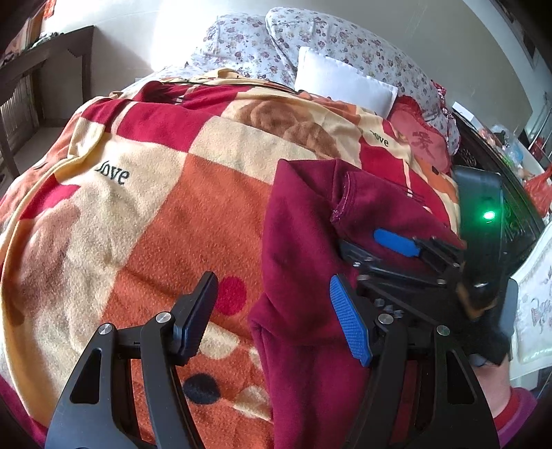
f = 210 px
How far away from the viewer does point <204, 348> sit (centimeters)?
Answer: 13 cm
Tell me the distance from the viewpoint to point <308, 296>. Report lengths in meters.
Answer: 0.15 m
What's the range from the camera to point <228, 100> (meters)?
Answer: 0.28 m
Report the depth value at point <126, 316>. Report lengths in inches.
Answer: 5 in
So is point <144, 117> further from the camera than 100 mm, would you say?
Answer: Yep
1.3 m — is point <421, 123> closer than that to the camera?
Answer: Yep
